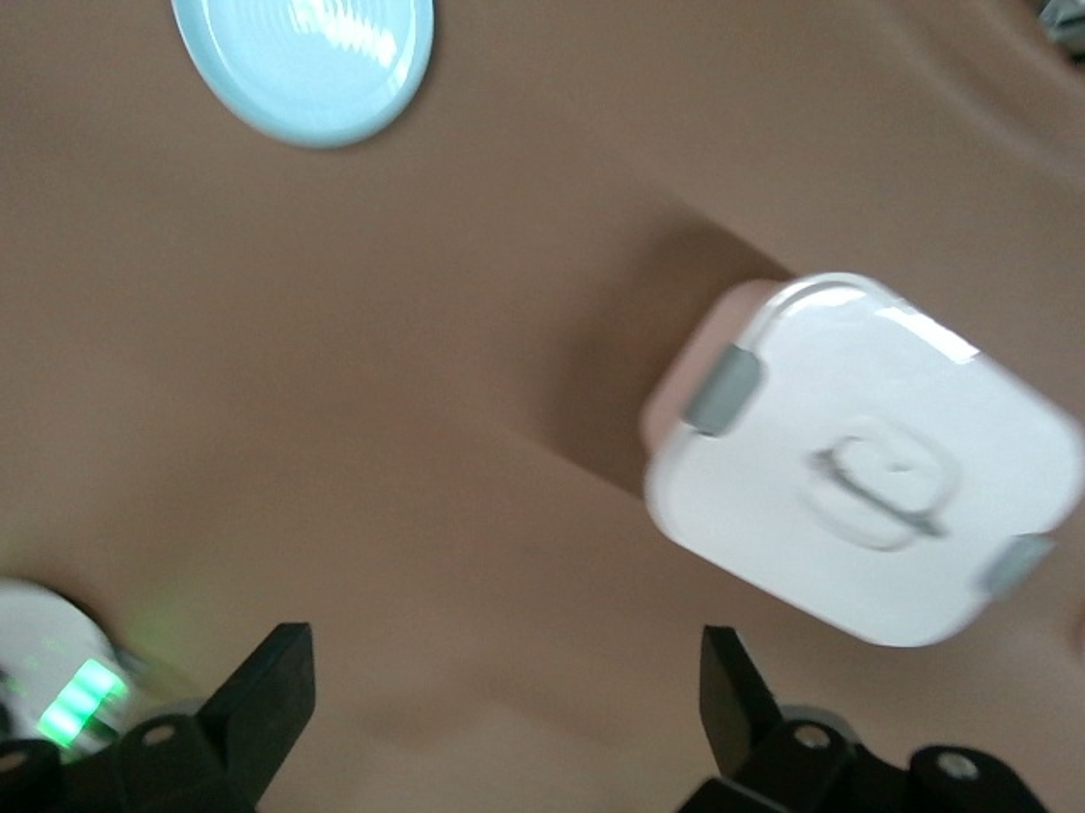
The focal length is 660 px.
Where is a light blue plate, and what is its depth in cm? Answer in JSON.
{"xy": [317, 71], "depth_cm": 50.3}
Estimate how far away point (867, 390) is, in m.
0.479
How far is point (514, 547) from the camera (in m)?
0.672
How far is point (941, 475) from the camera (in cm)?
50.9
